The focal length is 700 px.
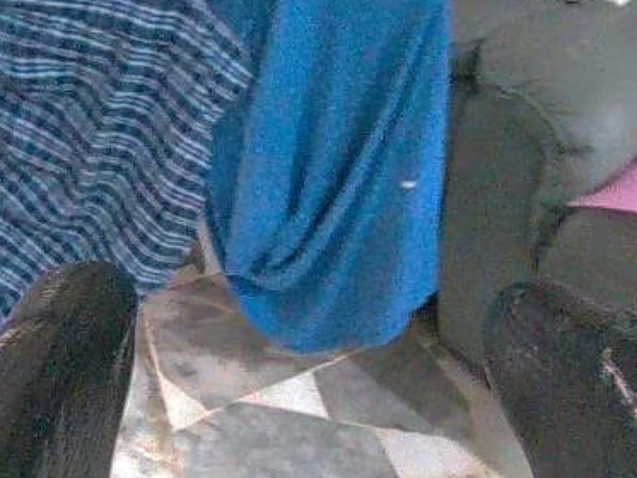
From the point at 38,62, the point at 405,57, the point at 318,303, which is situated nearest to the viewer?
the point at 38,62

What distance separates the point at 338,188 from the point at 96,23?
414 mm

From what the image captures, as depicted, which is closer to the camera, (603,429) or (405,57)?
(603,429)

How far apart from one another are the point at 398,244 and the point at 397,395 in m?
0.337

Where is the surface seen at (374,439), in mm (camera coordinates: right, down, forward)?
(82, 297, 1024)

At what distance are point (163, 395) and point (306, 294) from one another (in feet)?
0.964

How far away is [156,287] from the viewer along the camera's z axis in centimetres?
60.7

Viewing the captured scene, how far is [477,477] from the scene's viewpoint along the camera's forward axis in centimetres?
99.5

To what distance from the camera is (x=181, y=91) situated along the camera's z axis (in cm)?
53.1

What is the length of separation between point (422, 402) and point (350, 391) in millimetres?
113

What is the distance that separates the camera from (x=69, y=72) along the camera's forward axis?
1.693 ft

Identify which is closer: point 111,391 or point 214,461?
point 111,391

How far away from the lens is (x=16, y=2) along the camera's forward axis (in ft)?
1.588

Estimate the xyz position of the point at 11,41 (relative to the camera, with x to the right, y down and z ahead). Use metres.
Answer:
(-0.225, -0.144, 0.497)

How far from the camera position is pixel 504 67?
86.2 centimetres

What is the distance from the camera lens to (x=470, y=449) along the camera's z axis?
3.382 ft

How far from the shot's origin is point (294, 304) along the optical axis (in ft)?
3.166

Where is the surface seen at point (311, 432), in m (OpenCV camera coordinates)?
(-0.011, 0.288, 1.022)

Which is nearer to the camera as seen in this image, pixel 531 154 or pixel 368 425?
pixel 531 154

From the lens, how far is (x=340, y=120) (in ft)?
2.662

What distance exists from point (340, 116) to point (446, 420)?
0.520 m

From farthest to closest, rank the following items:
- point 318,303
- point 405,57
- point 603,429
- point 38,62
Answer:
point 318,303 > point 405,57 > point 38,62 > point 603,429

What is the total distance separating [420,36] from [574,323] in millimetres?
695
